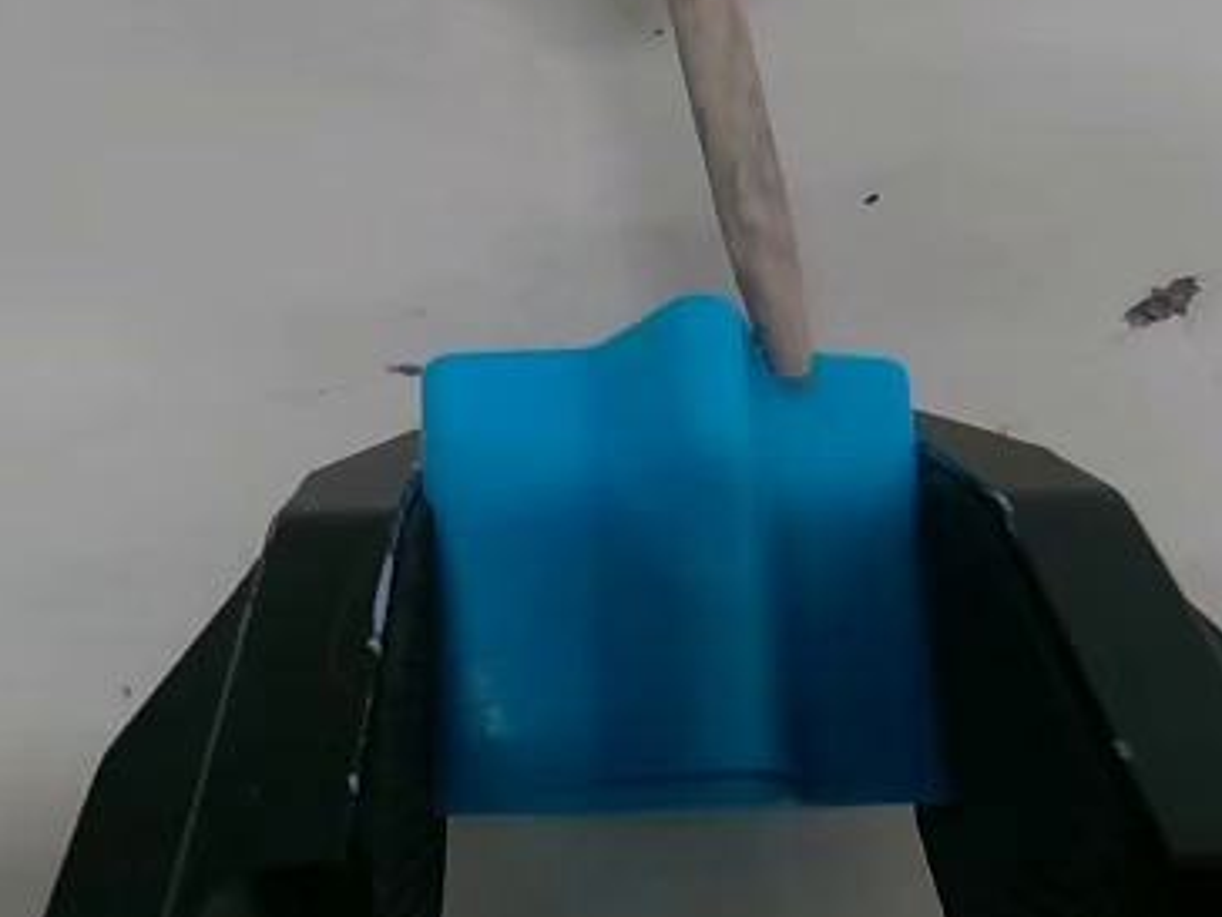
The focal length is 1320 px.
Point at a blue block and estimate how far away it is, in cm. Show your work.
Pixel: (683, 576)
Edges: (664, 308), (691, 808)
Apparent size = √((691 − 664)² + (808 − 308)²) = 501 px
Physical size ≈ 2.9 cm
Distance = focal length × physical size / apparent size = 1320 × 2.9 / 501 = 7.6 cm
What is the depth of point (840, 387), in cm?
8.3
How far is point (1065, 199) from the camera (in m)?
0.111
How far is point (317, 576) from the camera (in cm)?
7.1
